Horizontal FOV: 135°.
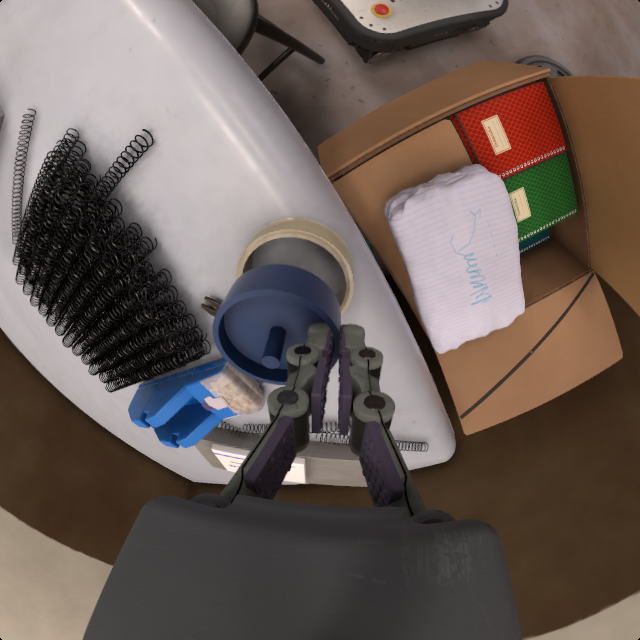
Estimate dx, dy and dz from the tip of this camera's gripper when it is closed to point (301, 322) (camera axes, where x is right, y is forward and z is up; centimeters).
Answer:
(-1.8, 1.5, 1.8)

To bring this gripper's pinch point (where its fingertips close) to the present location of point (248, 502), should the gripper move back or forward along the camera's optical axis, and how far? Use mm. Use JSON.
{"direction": "back", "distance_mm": 91}

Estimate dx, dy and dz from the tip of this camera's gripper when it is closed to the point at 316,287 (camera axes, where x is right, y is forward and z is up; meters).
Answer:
(-0.010, 0.004, 0.036)

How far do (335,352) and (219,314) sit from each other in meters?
0.067

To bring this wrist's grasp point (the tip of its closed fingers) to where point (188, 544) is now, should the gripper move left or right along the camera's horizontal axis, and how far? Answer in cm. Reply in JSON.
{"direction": "left", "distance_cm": 3.1}

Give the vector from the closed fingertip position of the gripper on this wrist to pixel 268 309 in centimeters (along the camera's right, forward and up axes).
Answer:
(-3.6, 1.0, 2.5)

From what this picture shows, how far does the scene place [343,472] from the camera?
0.409 meters

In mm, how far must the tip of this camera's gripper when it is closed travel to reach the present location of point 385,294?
128

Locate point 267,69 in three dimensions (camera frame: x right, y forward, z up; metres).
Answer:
(-0.132, 0.471, 0.632)

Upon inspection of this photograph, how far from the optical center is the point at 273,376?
0.572ft

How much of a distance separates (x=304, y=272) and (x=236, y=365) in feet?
0.237

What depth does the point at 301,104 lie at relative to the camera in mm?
671

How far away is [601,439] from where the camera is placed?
26.9 centimetres

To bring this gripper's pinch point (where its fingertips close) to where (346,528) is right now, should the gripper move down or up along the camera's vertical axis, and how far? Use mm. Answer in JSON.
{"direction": "down", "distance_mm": 20}

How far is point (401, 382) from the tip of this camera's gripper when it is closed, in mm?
177

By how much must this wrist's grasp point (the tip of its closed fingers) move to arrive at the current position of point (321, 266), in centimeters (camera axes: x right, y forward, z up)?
(-0.7, 6.6, 6.0)

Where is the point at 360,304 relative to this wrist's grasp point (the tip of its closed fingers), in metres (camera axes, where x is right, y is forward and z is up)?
(0.026, 0.089, 0.032)

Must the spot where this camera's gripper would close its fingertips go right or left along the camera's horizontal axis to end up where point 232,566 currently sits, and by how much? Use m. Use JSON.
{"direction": "left", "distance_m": 0.022}

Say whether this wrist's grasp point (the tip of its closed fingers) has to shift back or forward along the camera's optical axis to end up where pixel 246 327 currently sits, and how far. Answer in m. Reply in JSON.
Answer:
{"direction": "forward", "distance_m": 0.019}

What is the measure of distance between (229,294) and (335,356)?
0.068m
